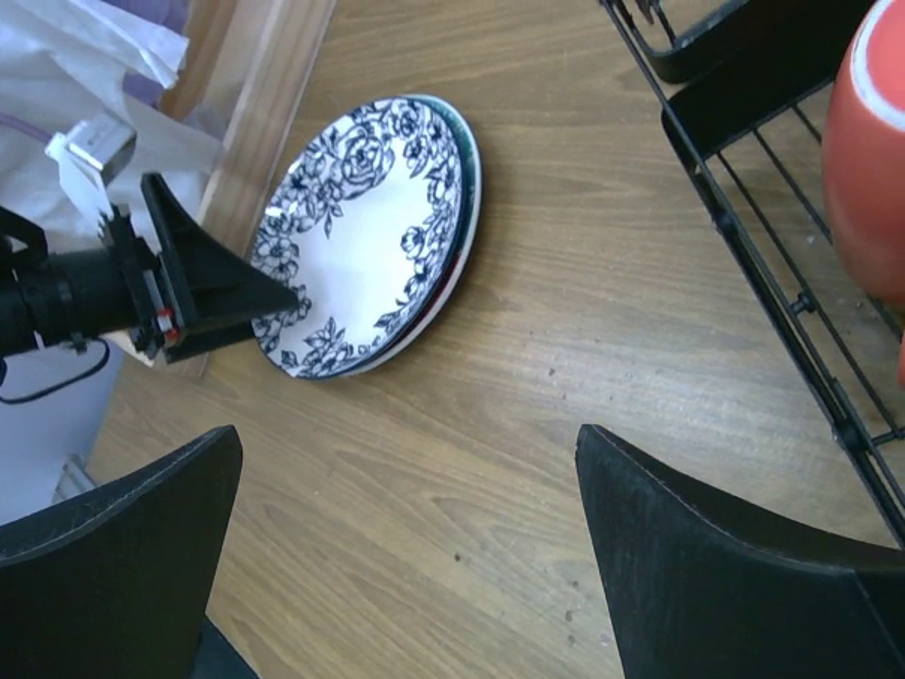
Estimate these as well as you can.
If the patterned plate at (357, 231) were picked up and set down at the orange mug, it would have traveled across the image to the right.
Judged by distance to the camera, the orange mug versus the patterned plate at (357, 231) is closer.
